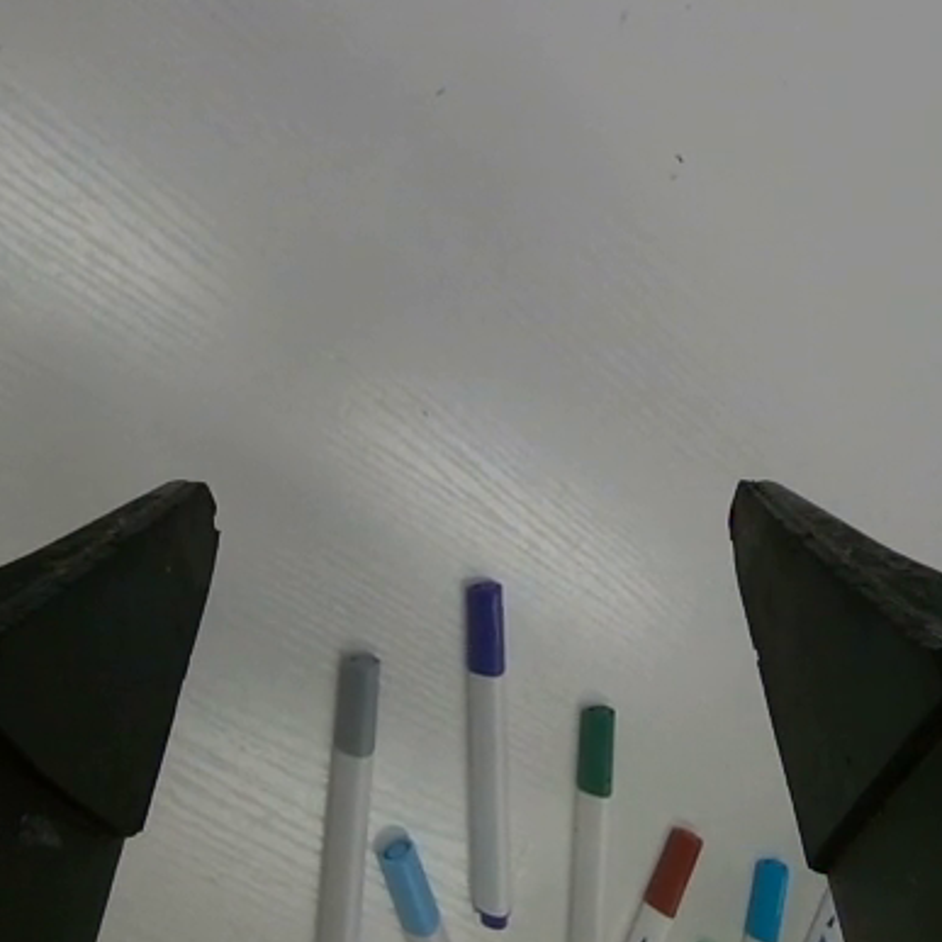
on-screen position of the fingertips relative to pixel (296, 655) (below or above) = above
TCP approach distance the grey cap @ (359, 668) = 4.4 cm
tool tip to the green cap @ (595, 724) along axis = 4.3 cm
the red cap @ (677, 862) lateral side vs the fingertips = right
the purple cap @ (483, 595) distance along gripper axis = 7.0 cm
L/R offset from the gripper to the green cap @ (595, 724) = 3.8 cm to the right
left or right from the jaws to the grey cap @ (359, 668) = left
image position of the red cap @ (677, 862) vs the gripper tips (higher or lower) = lower
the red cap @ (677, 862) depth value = 36.3 cm
